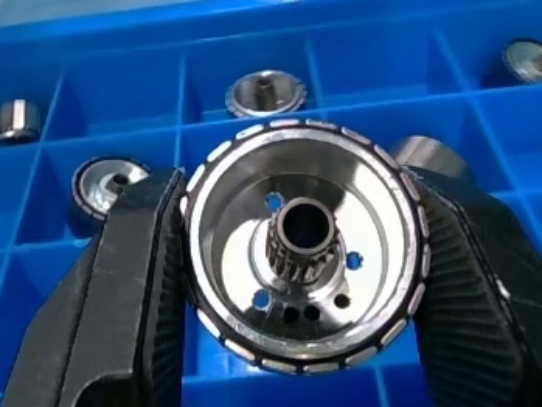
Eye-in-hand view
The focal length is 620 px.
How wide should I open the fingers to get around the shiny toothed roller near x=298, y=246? ~1.3in.
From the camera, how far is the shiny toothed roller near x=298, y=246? ~3.4in.
